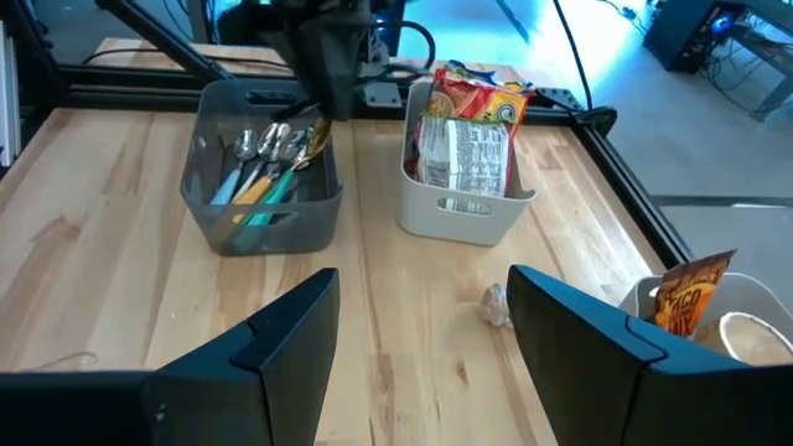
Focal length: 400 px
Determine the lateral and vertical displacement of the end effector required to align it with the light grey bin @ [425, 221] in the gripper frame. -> 22 mm to the right, then 94 mm down
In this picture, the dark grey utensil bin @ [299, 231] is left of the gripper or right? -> left
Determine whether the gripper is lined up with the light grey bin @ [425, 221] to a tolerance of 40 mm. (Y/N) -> N
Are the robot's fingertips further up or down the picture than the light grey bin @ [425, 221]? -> down
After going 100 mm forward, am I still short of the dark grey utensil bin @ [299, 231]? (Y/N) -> Y
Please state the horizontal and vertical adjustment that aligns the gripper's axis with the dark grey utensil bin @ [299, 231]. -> 100 mm to the left, then 87 mm down
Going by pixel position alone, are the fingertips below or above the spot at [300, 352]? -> above
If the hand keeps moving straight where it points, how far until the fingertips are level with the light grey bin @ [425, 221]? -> 301 mm
